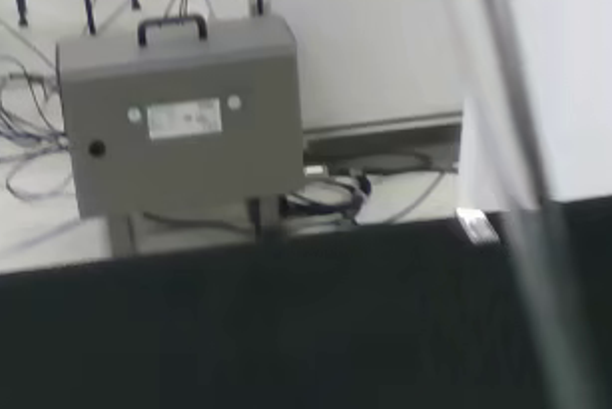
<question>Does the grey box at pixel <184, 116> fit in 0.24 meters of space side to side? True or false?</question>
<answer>False.</answer>
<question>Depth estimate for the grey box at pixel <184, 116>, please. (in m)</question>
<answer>2.3 meters.</answer>
